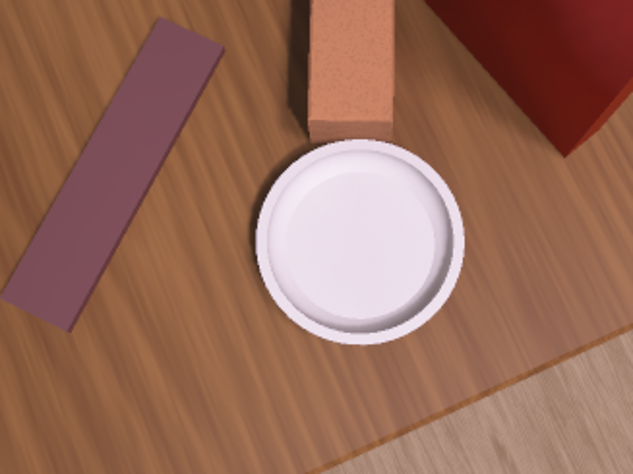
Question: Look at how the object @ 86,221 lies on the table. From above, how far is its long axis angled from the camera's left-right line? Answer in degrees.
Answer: 64

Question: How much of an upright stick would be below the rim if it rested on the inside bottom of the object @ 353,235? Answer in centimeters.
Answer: 0.8

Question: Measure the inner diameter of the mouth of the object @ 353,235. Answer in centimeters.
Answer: 5.5

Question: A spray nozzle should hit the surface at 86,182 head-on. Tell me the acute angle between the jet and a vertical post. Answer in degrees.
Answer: 0

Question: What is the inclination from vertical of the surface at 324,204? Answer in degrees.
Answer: 90

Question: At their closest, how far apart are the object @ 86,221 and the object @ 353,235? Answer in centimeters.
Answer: 3.6

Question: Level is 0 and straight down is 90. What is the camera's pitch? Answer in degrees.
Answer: 80

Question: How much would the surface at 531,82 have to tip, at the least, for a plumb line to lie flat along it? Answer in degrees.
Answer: 0

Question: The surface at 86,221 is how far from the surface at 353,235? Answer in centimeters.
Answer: 8.0

